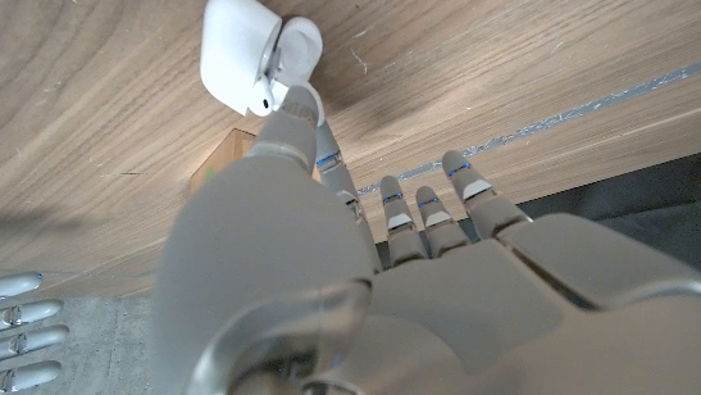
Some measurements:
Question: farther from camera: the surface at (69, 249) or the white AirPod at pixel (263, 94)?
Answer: It would be the surface at (69, 249).

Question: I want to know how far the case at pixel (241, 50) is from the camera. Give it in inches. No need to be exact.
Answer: I'd say 5 in.

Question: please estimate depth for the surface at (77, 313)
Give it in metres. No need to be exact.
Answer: Depth: 0.63 m.

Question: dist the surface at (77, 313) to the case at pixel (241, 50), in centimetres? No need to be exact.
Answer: That's roughly 80 cm.

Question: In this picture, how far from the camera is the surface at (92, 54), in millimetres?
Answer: Roughly 145 mm.

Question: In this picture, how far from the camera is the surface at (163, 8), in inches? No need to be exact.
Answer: Maybe 5 in.

